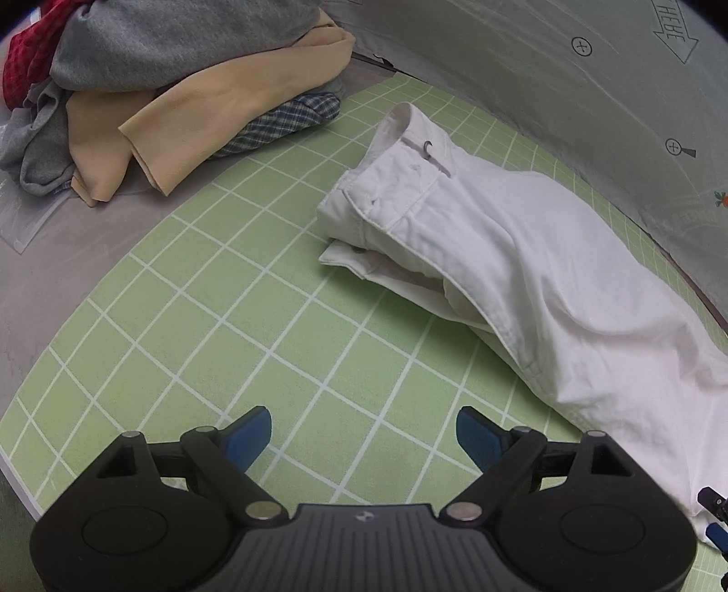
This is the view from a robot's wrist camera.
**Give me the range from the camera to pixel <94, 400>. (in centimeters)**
15.4 centimeters.

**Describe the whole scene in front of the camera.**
A white garment lies loosely bunched on a green surface marked with a grid of white lines. A pile of grey, tan, checked and red fabrics sits at the upper left, and a grey sheet with printed markings runs along the upper right. Two dark gripper fingers with blue tips reach in from the bottom edge.

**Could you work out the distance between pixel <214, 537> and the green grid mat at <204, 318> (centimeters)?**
17.5 centimeters.

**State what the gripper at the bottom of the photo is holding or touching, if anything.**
The gripper is open and isn't holding anything.

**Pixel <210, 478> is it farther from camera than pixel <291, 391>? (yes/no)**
No.

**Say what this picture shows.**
An open gripper faces a crumpled white garment on a green gridded surface, with a heap of other fabrics at the upper left.

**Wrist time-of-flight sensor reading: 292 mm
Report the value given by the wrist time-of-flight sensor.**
292 mm

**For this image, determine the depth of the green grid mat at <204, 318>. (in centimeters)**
19.9 centimeters.

